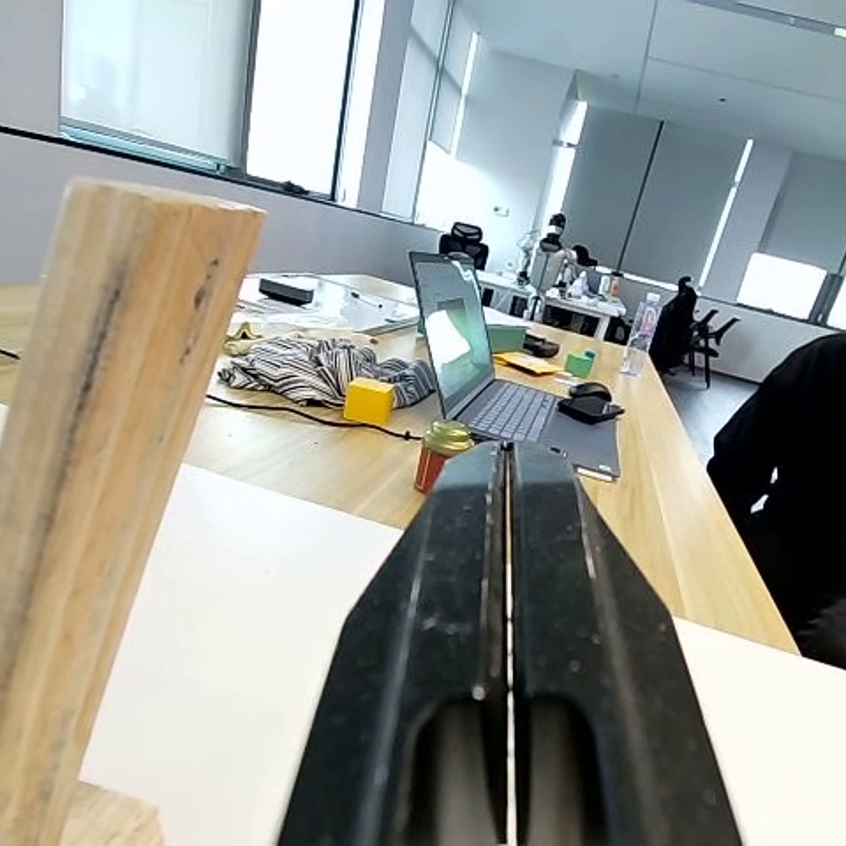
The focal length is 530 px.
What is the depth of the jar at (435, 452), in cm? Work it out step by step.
Actual size ≈ 6.9 cm
Endpoints: (416, 473), (462, 425)
Size in pixels = √((462 - 416)² + (473 - 425)²) = 66 px
Depth = focal length × actual size / size in pixels = 530 × 6.9 / 66 = 55.4 cm
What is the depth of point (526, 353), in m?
1.493
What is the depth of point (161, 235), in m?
0.091
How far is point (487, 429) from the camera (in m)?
0.791
